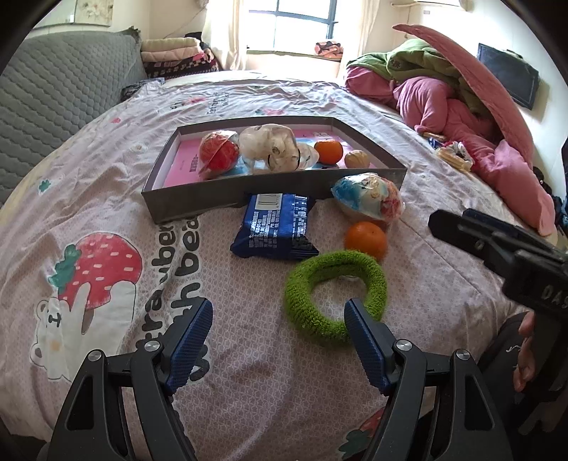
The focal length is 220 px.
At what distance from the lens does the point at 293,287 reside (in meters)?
0.138

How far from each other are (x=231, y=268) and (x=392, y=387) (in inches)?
5.48

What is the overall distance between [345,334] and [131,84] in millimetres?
1662

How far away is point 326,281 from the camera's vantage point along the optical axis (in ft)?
0.545

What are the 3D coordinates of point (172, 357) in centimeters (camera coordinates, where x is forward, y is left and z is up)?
(6.5, 4.0, -4.2)

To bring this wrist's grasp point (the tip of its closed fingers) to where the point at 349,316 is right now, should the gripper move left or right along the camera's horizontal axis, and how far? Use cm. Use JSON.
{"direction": "right", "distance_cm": 3.6}

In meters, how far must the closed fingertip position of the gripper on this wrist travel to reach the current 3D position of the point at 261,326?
0.027

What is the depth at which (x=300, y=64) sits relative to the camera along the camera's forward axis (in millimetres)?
2164

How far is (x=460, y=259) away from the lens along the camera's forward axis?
0.188 metres

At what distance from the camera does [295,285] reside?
5.43 inches

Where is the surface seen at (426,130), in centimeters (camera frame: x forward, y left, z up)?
(52.1, -46.8, 36.5)

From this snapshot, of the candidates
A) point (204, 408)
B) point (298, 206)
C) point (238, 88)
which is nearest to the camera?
point (204, 408)

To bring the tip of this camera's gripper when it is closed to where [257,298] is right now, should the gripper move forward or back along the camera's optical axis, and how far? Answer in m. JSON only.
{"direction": "forward", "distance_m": 0.024}

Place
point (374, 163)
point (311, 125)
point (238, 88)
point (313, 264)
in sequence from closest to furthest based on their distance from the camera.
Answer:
point (313, 264) → point (374, 163) → point (311, 125) → point (238, 88)

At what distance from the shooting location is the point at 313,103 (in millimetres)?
564

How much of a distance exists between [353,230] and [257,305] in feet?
0.334

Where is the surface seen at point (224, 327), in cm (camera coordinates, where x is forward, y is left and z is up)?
(13.8, 3.8, -5.7)

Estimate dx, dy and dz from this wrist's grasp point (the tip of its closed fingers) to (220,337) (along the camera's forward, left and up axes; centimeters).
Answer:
(0.2, 4.0, -2.8)

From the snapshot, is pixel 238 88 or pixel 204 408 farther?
pixel 238 88

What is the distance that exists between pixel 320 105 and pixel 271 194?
52.4 centimetres

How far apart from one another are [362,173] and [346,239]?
70mm

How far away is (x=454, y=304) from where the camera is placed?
5.95 inches

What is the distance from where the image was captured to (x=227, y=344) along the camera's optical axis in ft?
0.427

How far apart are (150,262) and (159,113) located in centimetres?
51.6

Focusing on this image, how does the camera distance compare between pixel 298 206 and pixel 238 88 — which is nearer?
pixel 298 206

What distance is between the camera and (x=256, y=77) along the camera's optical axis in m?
0.982

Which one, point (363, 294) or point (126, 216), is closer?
point (363, 294)
